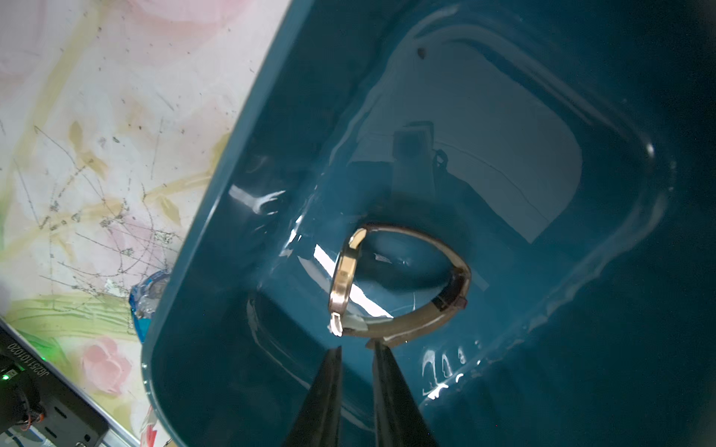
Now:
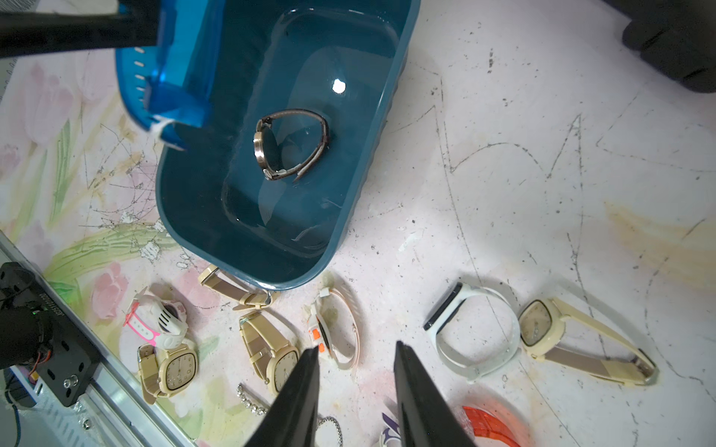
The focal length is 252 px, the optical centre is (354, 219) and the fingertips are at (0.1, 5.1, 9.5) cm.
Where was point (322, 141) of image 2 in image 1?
[448, 303]
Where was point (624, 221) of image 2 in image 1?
out of view
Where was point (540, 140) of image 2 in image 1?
out of view
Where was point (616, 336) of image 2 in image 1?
out of view
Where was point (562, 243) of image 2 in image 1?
out of view
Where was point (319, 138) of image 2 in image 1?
[441, 291]
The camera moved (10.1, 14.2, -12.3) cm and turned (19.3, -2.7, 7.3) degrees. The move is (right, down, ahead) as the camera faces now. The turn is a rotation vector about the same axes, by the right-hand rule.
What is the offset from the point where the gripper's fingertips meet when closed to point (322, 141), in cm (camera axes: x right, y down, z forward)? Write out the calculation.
In image 1: (448, 303)
Lens distortion: small
Corrected for the turn = (448, 303) rotated by (-19.3, 2.7, -7.3) degrees = (500, 399)
Disparity in y = 399 - 141 = 258 px
Pixels from centre = 399 - 219 = 180 px
Depth = (focal length * move down - pixels from centre * move ahead) / disparity = (252 * 14.2 - 180 * (-12.3)) / 258 = (3578.4 - (-2214)) / 258 = 5792.4 / 258 = 22.5 cm
Right of the camera ~ -2.9 cm
Down from the camera ~ -6.4 cm
Offset = (right, down, depth) - fingertips = (-2.9, -6.4, 22.5) - (0.1, 5.1, 9.5) = (-3.0, -11.5, 13.0) cm
Is that point where the fingertips would close? no
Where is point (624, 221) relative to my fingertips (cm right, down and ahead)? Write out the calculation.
In image 1: out of view, so can't triangulate
Depth ~ 18.3 cm
Right of the camera = (x - centre x) * depth / focal length = (624 - 354) * 18.3 / 252 = 19.6 cm
Down from the camera = (y - centre y) * depth / focal length = (221 - 219) * 18.3 / 252 = 0.1 cm
Offset = (right, down, depth) - fingertips = (19.6, 0.1, 18.3) - (0.1, 5.1, 9.5) = (19.5, -5.0, 8.8) cm
Is that point where the fingertips would close? no
